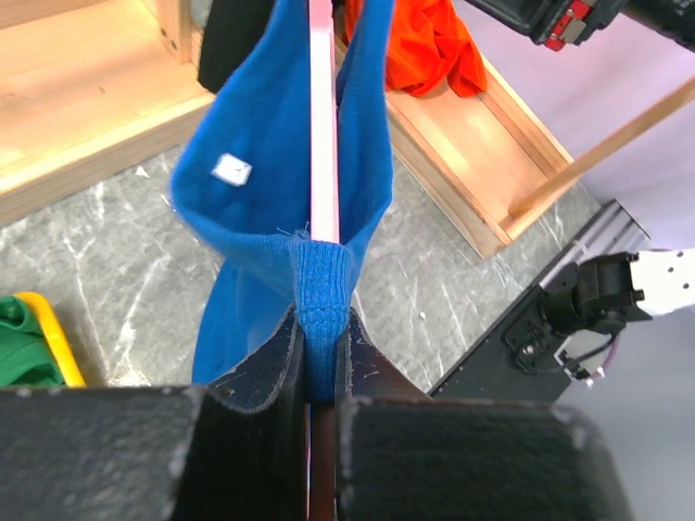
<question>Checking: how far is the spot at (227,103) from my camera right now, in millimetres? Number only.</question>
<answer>189</answer>
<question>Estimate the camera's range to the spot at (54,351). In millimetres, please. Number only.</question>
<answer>353</answer>
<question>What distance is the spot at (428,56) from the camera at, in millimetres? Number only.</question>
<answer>666</answer>
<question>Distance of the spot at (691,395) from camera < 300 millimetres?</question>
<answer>No</answer>
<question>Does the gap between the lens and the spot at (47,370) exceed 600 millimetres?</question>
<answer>No</answer>
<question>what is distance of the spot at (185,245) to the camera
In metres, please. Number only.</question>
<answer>0.482</answer>
